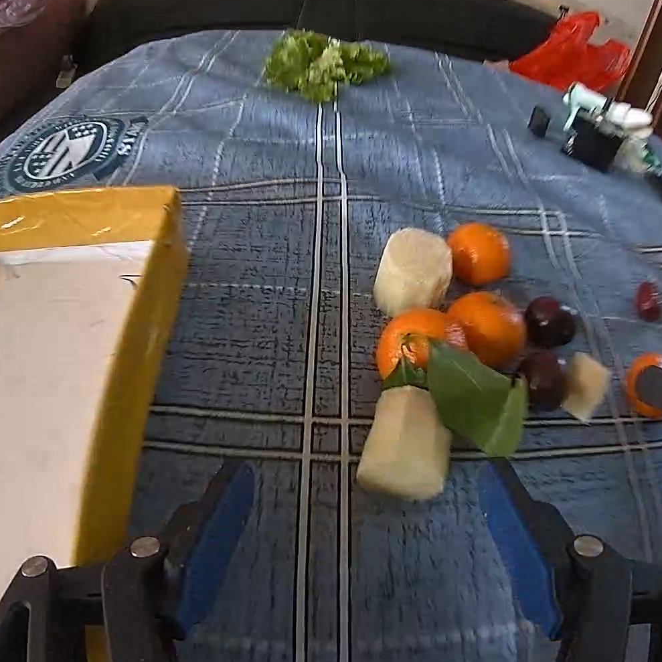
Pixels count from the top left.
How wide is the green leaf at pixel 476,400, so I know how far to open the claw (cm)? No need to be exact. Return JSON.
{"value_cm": 3}
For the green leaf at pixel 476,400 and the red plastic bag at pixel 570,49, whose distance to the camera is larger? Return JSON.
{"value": "red plastic bag"}
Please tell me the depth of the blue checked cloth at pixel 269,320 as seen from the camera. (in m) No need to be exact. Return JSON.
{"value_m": 0.18}
